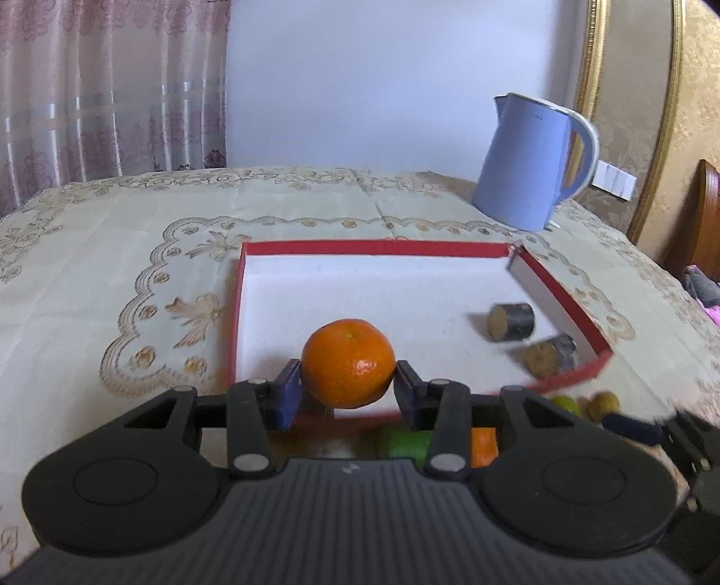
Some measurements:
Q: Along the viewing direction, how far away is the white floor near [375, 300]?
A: Its depth is about 30.5 cm.
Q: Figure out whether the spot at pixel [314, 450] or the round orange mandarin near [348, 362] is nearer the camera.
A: The round orange mandarin near [348, 362] is in front.
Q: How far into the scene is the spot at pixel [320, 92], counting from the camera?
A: 102.8 cm or so.
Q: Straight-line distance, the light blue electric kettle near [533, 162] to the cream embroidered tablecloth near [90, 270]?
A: My estimate is 64.1 cm.
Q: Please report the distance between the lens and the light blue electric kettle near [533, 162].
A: The light blue electric kettle near [533, 162] sits about 46.7 cm away.
